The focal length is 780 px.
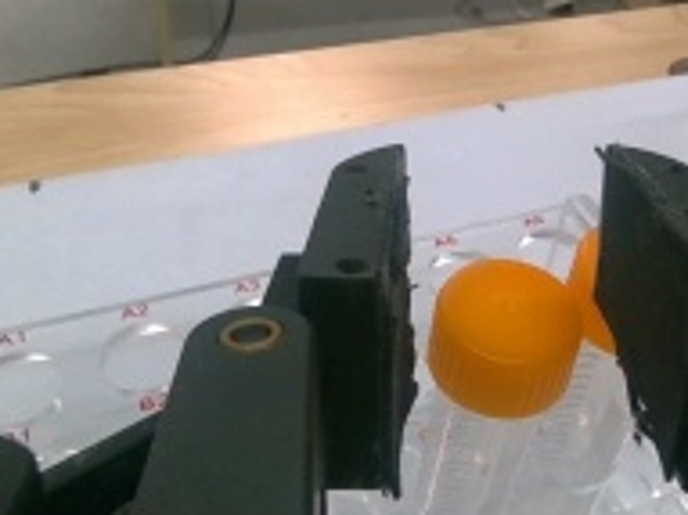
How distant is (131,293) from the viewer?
0.27 meters

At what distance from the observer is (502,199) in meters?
0.31

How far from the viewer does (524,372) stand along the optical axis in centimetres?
10.3

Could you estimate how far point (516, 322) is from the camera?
0.10 meters

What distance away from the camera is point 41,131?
0.36m

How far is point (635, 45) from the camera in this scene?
0.44 m

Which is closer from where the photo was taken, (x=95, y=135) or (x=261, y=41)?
(x=95, y=135)

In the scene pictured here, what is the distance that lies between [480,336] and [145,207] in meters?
0.22

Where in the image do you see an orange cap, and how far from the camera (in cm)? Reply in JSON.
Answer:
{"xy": [498, 340], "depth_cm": 10.3}

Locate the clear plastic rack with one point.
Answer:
[55,372]

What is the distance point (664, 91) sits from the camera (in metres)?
0.37

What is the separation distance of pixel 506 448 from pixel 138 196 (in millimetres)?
227

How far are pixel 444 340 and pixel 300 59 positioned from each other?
334mm

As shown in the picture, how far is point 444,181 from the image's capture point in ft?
1.03

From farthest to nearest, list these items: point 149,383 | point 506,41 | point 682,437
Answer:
point 506,41 > point 149,383 > point 682,437

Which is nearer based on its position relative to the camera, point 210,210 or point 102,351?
point 102,351

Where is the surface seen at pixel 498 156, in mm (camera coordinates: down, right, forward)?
(-43, 67, 328)

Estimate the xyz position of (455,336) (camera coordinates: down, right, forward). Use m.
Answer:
(0.010, 0.015, 0.104)

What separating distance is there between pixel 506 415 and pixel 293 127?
0.28m
